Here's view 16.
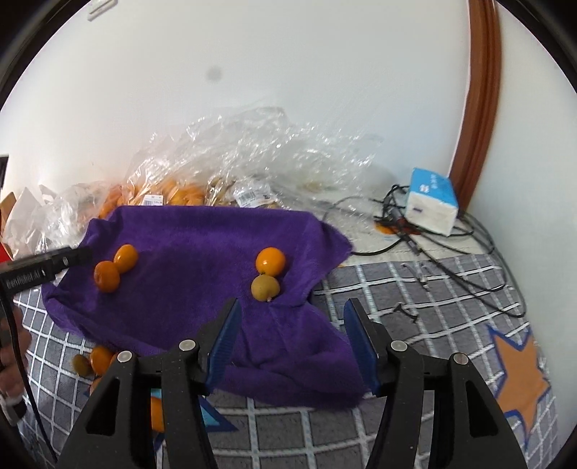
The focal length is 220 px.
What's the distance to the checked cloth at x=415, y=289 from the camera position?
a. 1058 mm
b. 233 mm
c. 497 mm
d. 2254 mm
b
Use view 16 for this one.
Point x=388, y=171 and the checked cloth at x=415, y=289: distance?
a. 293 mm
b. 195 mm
a
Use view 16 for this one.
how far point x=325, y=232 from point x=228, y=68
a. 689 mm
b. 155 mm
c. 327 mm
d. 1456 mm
c
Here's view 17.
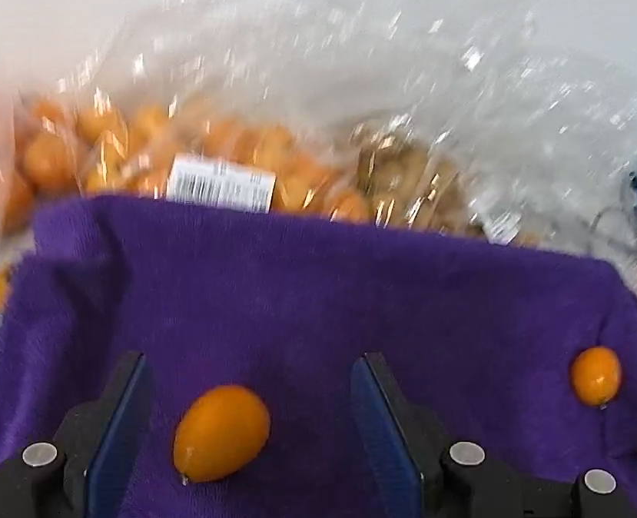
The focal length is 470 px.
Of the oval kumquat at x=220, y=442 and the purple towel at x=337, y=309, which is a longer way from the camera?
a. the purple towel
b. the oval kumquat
a
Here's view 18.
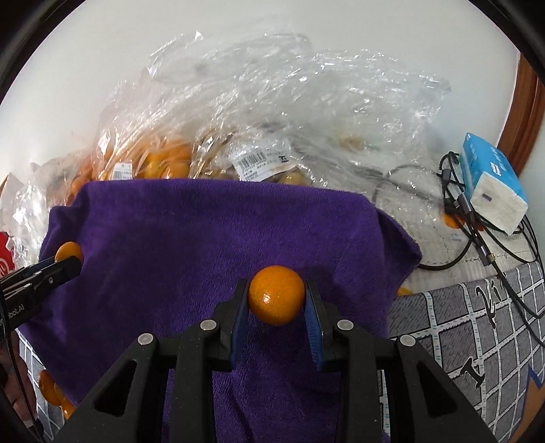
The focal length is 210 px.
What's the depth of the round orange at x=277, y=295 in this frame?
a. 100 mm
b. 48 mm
a
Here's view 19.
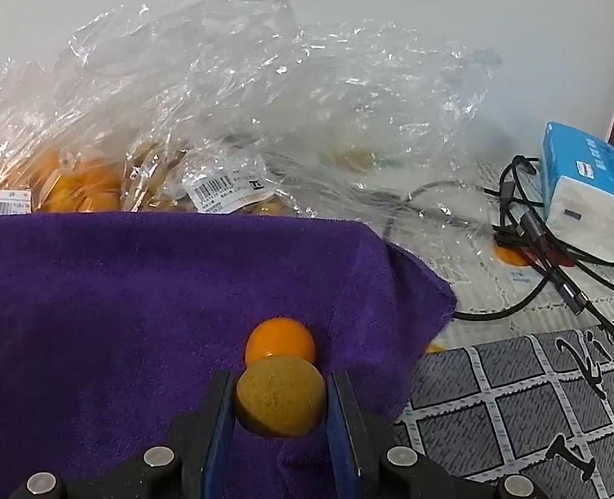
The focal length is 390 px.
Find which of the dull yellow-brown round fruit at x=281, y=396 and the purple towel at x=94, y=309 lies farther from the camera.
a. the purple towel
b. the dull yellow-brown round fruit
a
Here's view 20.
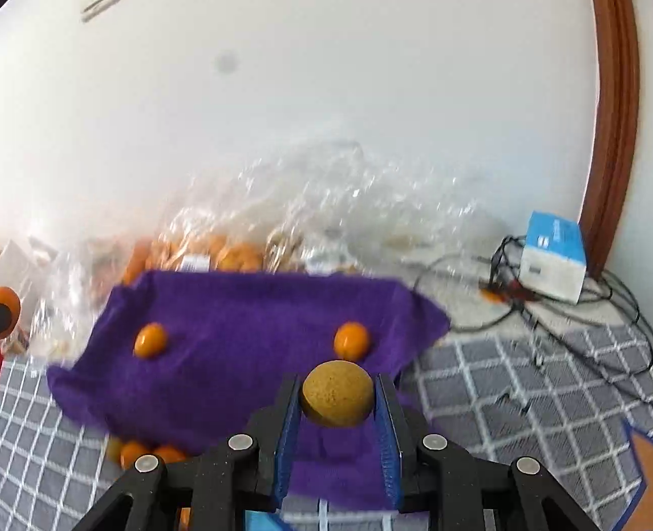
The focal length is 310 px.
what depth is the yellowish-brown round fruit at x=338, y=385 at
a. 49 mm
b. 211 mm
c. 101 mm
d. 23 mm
c
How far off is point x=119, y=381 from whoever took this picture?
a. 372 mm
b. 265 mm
b
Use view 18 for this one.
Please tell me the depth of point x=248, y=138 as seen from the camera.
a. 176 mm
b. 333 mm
a
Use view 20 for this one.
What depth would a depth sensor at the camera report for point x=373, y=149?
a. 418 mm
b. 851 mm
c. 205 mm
a
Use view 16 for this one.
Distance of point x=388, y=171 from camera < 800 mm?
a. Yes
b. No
a
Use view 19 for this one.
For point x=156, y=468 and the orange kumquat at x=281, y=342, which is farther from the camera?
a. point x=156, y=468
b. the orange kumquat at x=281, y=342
b
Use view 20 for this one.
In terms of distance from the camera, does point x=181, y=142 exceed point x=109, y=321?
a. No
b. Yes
b
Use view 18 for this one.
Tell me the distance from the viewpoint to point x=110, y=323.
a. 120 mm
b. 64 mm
a
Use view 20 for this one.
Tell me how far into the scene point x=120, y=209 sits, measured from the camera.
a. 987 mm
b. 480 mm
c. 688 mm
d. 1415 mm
b
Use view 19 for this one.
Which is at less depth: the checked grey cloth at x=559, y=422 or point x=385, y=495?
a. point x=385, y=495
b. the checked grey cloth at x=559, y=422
a
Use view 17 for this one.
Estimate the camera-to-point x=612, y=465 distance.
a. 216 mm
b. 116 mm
a
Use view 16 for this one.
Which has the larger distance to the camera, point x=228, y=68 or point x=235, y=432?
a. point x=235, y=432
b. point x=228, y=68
b
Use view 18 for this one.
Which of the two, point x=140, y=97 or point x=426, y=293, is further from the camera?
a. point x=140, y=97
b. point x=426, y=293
a
